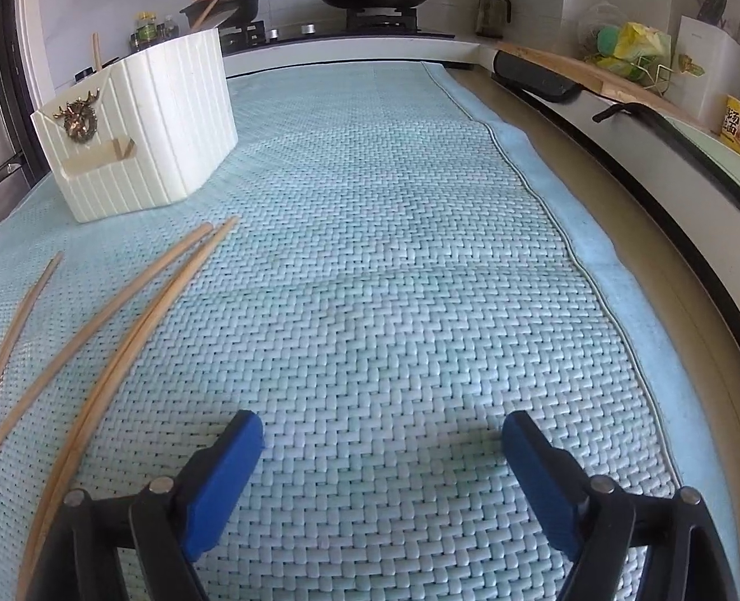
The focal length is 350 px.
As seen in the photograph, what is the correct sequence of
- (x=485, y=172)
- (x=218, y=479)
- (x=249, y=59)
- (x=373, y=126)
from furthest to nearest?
(x=249, y=59) > (x=373, y=126) > (x=485, y=172) > (x=218, y=479)

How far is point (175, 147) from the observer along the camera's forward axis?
0.673ft

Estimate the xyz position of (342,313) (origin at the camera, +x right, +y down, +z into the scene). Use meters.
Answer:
(-0.012, 0.006, 0.154)

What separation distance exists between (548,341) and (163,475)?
0.17 metres

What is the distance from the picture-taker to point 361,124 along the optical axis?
0.30m

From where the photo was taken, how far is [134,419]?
0.12 m

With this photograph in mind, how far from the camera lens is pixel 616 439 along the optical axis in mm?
105

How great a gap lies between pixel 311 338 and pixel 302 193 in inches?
4.82

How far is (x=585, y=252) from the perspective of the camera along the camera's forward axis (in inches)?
7.12

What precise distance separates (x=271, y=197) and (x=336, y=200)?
46 mm

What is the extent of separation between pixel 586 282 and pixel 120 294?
264 millimetres

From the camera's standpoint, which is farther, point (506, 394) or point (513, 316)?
point (513, 316)

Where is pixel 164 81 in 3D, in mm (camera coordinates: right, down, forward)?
(-140, -151, 168)

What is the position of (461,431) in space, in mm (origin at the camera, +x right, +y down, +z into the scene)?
(33, 47, 115)

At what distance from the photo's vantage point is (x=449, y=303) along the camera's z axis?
0.16 m

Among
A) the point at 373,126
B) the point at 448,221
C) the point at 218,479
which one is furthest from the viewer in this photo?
the point at 373,126

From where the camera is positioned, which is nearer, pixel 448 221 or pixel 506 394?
pixel 506 394

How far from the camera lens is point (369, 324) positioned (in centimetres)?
14.9

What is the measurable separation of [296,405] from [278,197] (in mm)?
151

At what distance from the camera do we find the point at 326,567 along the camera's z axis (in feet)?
0.28

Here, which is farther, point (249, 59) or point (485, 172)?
point (249, 59)

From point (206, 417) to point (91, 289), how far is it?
14.3 cm

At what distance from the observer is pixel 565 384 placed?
4.89 inches
